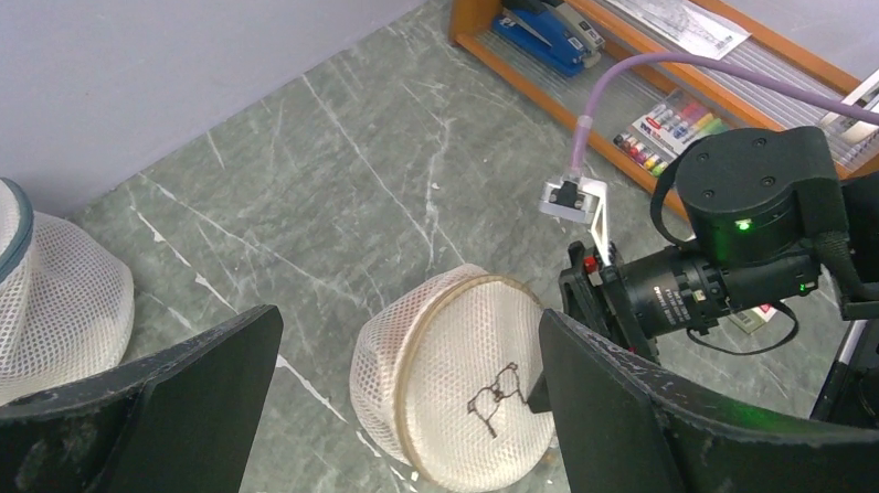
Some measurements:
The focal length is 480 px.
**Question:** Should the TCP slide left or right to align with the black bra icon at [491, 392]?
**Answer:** right

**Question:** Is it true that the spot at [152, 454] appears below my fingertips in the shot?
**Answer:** yes

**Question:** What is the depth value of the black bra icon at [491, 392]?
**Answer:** ~13.9 in

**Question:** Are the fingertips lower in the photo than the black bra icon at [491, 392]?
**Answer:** no

